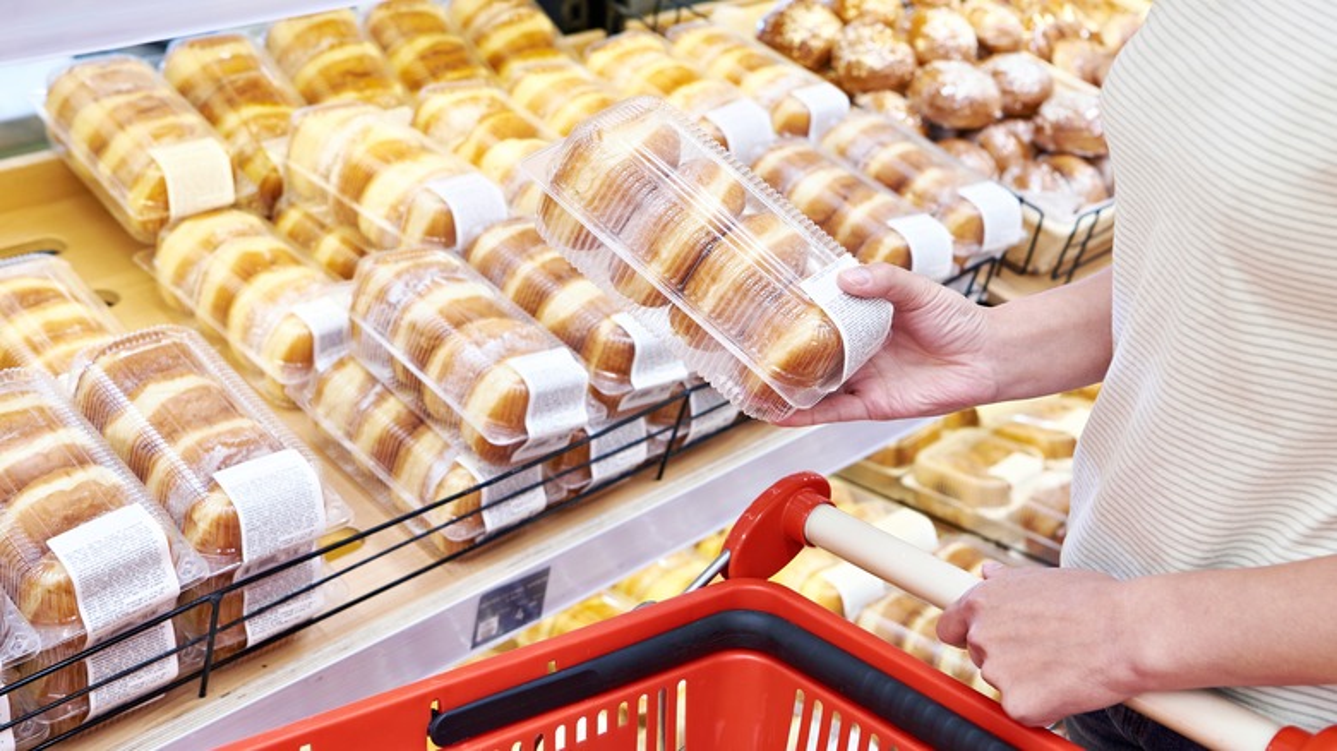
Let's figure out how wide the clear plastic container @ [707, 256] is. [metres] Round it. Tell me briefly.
0.1 m

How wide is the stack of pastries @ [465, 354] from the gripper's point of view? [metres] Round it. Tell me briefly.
It's about 0.1 m across.

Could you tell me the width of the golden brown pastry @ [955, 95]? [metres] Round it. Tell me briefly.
About 0.1 m across.

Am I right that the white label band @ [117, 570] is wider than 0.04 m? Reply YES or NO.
YES

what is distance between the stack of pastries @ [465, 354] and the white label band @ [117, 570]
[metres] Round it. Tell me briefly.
Approximately 0.3 m.

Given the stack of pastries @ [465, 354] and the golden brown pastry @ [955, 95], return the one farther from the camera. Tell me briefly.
The golden brown pastry lies farther out.

